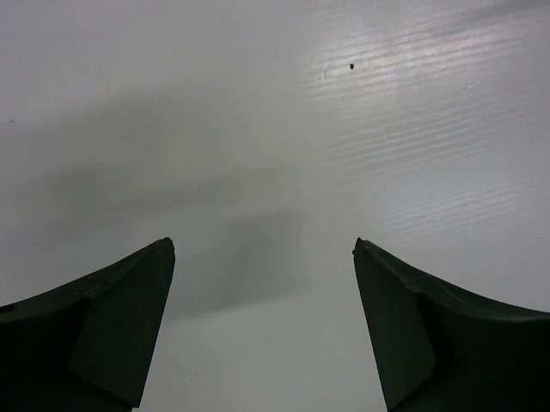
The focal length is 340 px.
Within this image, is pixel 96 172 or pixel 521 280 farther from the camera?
pixel 521 280

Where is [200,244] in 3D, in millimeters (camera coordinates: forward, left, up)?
(217, 50, -24)

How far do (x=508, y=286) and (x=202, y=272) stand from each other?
214 mm

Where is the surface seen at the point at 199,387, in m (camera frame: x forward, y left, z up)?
(0.252, 0.059, -0.137)

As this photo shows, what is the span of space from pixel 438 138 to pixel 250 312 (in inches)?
6.56

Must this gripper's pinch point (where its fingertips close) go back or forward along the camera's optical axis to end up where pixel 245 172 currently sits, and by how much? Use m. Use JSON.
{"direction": "forward", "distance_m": 0.055}

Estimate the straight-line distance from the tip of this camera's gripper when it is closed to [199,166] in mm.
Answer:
79

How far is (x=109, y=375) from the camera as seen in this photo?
0.093 meters

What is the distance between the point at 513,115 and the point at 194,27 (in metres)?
0.193

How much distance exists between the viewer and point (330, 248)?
22.2 cm

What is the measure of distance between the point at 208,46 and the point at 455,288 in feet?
0.550

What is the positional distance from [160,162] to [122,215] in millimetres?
43

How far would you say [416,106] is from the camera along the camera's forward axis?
0.647 ft

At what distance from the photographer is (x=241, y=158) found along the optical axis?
20.2 cm

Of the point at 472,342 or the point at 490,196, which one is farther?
the point at 490,196

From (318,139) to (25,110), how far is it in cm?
16.8

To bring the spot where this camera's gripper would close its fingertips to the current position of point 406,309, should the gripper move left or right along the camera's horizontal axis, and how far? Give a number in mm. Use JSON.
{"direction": "right", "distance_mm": 42}

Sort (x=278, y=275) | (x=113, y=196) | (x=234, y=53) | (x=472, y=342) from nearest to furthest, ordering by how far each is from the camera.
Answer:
1. (x=472, y=342)
2. (x=234, y=53)
3. (x=113, y=196)
4. (x=278, y=275)

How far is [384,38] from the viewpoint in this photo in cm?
18.6

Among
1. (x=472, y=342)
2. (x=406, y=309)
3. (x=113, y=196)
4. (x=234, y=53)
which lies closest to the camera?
(x=472, y=342)

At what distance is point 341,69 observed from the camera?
19.0 centimetres

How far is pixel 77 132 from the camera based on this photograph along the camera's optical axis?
0.193m

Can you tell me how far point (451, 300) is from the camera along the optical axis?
78 millimetres

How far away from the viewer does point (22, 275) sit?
8.59 inches

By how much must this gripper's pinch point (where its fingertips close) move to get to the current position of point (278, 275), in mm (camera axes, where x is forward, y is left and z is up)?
(77, -7, -28)

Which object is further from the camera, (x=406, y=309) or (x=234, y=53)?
(x=234, y=53)

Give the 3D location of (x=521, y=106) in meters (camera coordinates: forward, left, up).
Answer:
(0.200, -0.146, 0.060)
